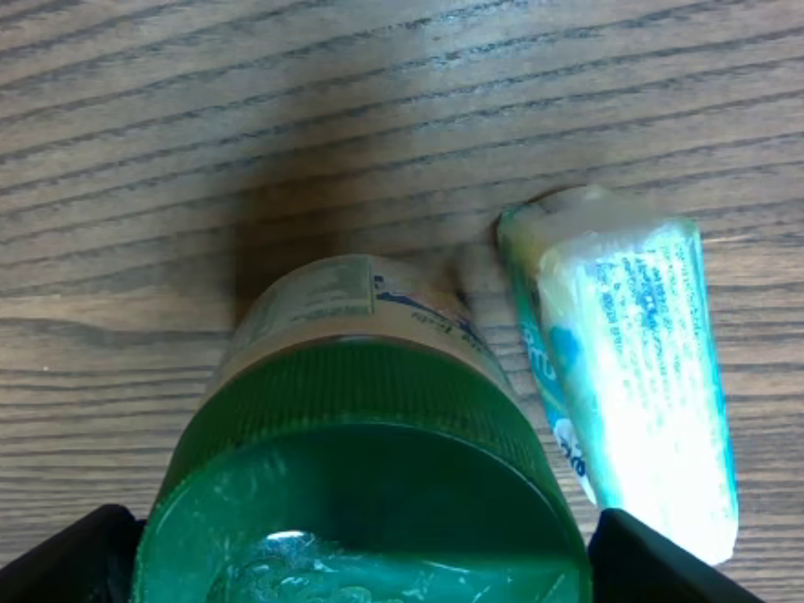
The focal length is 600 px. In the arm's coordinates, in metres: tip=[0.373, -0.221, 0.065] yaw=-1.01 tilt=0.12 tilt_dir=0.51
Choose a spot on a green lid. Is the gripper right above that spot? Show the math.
Green lid: at (362, 532)
Going straight down, the gripper lands at: (348, 540)
Error right in the image ≈ 0.001 m
Error up in the image ≈ 0.013 m
Image right, in the arm's axes = (cos(yaw), sin(yaw)) = (cos(-1.01), sin(-1.01)) = (0.532, -0.847)
Image up, in the arm's axes = (-sin(yaw), cos(yaw)) = (0.847, 0.532)
Move = error right * image right + error up * image up = 0.001 * (0.532, -0.847) + 0.013 * (0.847, 0.532) = (0.012, 0.006) m
Goal = tip + move = (0.373, -0.221) + (0.012, 0.006) = (0.385, -0.215) m
Distance to move = sqrt(0.012^2 + 0.006^2) = 0.013 m
Lined up (within 0.02 m)? 0.013 < 0.02, so yes
